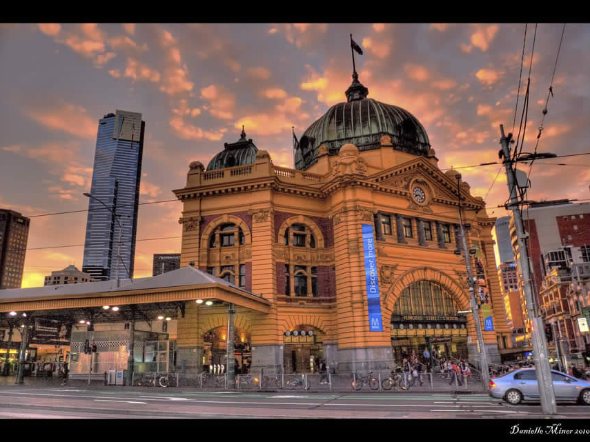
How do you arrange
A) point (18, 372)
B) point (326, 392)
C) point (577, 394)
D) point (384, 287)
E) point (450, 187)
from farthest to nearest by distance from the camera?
point (450, 187)
point (384, 287)
point (18, 372)
point (326, 392)
point (577, 394)

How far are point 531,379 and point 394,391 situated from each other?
10137 millimetres

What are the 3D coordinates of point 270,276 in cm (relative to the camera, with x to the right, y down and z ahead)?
(-219, 486, 3983)

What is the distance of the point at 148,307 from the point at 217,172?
14.9 m

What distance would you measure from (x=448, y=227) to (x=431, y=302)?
9.10 m

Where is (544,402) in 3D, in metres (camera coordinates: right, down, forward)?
(8.81, 6.42, 16.05)

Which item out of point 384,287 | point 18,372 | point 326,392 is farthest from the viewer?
point 384,287

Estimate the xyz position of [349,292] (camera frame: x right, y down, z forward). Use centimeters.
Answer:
(481, 633, 3991)

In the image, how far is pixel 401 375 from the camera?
3052cm

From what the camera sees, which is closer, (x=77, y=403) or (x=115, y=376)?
(x=77, y=403)

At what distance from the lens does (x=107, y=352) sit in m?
36.6

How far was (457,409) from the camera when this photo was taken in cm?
1698

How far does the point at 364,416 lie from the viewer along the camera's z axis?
47.5 feet

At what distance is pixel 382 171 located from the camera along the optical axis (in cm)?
4422

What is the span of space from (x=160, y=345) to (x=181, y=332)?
8.42 feet

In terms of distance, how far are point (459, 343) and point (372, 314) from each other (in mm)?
14444

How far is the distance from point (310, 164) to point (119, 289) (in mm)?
27816

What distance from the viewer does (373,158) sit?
48.6 meters

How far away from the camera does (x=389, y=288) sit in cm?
4156

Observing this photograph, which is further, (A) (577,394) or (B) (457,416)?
(A) (577,394)

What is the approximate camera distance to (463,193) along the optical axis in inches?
2009

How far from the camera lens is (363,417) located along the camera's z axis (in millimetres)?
13961

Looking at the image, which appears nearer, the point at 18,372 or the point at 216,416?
the point at 216,416
